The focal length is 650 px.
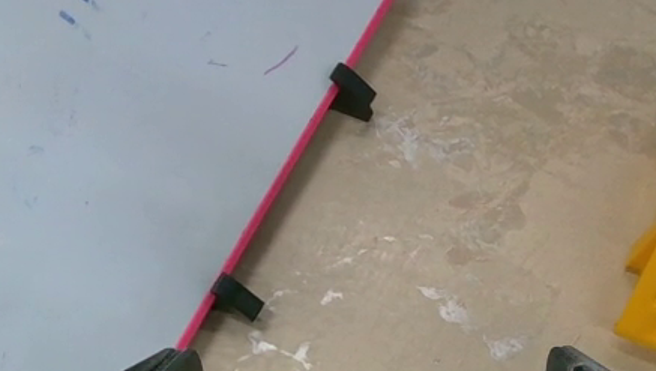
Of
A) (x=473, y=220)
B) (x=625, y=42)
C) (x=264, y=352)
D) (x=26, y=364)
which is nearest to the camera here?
(x=26, y=364)

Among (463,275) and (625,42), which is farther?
(625,42)

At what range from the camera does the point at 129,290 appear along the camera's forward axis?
33.8 centimetres

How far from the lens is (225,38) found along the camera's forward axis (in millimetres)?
374

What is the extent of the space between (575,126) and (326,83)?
16.8 centimetres

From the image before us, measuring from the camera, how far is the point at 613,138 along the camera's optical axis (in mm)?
416

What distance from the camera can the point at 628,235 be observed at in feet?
1.256

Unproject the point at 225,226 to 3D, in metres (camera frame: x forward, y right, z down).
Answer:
(0.369, -0.056, 0.023)

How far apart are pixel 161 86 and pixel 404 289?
175mm

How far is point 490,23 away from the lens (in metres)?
0.468

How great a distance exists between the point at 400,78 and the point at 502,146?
0.281ft

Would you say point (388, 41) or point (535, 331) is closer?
point (535, 331)

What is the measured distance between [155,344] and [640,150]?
0.322 m

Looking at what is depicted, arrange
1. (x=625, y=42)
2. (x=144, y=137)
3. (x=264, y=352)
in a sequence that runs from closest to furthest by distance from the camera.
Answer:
(x=144, y=137)
(x=264, y=352)
(x=625, y=42)

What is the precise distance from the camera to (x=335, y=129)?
436 mm

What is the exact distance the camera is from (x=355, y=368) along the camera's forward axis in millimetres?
361

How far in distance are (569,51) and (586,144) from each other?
76 mm

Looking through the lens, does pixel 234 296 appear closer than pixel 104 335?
No

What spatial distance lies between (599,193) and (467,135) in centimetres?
9.3

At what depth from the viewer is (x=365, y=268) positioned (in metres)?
0.389

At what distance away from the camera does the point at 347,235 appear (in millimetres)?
400

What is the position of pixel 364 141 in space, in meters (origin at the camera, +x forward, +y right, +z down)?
(0.430, 0.025, -0.028)

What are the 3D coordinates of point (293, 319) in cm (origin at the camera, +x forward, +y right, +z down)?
(37.9, -2.0, 7.9)
